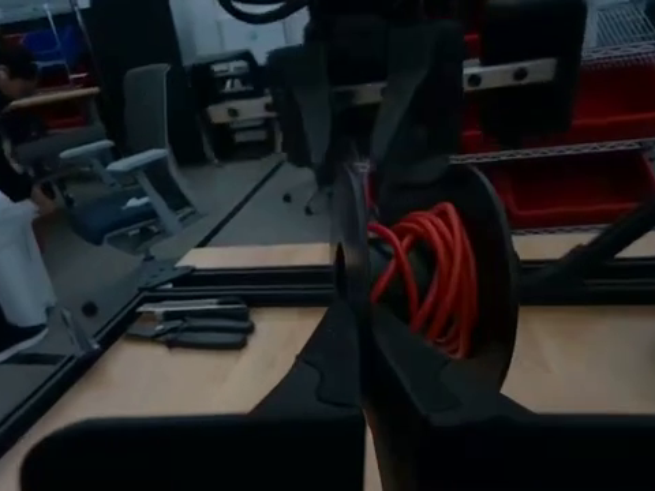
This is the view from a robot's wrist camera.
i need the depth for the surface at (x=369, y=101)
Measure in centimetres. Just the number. 22.1
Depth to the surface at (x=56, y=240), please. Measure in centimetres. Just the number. 315.0
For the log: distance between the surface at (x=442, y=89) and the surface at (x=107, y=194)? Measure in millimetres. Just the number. 2213
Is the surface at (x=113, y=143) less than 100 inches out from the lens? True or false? true
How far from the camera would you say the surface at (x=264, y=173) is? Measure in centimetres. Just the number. 401.6
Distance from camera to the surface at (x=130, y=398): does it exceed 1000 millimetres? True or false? false
